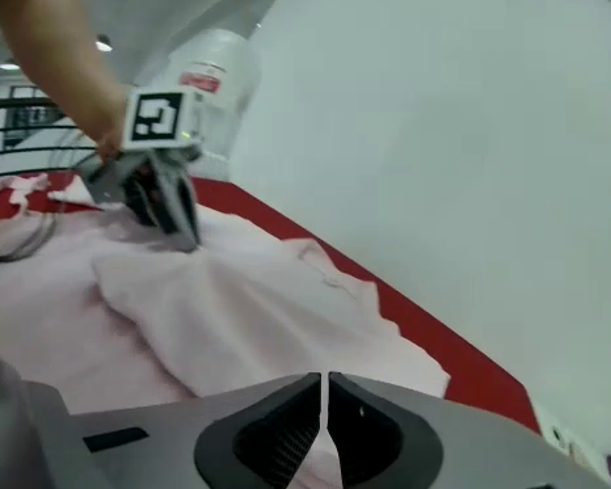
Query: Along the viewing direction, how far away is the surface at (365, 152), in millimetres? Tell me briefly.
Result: The z-distance from the camera to the surface at (365, 152) is 492 millimetres.
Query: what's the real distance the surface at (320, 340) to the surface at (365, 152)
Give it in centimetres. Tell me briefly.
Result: Taking depth into account, the surface at (320, 340) and the surface at (365, 152) are 47.5 centimetres apart.
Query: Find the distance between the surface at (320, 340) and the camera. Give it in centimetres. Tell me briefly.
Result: In camera coordinates, the surface at (320, 340) has a depth of 19.4 centimetres.
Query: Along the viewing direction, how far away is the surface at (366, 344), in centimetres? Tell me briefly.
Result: Along the camera's viewing axis, the surface at (366, 344) is 21.0 centimetres out.
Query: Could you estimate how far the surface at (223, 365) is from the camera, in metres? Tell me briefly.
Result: The estimated depth of the surface at (223, 365) from the camera is 0.129 metres.
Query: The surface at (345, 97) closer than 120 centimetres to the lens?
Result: yes
